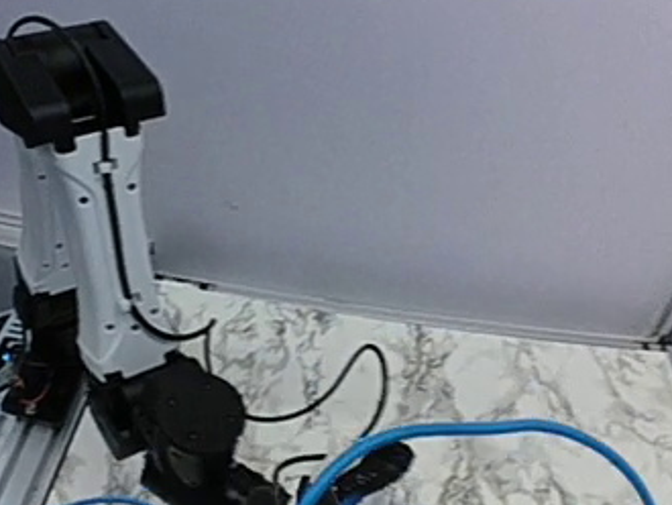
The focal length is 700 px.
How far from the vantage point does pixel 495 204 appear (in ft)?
2.768

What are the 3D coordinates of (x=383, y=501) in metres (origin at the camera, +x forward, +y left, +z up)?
(0.663, -0.049, -0.245)

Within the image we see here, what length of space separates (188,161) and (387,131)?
0.245 metres

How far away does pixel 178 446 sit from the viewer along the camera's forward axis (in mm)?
409

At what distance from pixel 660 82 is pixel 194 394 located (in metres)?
0.620

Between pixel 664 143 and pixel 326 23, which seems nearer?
pixel 326 23

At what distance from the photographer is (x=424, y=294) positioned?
93.0cm

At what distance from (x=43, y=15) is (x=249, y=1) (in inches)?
9.56

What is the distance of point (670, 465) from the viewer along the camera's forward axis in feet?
2.408

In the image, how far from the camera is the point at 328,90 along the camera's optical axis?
2.517 ft

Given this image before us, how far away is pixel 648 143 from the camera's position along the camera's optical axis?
0.784 m

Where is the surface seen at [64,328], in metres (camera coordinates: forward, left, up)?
(0.665, 0.269, -0.081)

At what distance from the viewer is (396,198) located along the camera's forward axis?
84.8cm

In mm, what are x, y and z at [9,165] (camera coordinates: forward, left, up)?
(850, 429, 106)

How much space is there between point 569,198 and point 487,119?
15.5 cm

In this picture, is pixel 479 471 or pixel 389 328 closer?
pixel 479 471

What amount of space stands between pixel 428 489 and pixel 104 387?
35.6 cm

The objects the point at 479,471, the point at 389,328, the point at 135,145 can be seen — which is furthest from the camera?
the point at 389,328

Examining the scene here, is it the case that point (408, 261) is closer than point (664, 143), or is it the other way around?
point (664, 143)

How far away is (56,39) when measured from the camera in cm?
43.4

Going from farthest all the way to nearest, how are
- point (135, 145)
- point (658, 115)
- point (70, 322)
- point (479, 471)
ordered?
point (658, 115), point (479, 471), point (70, 322), point (135, 145)

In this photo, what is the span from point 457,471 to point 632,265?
1.271 feet

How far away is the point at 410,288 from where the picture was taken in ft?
3.035
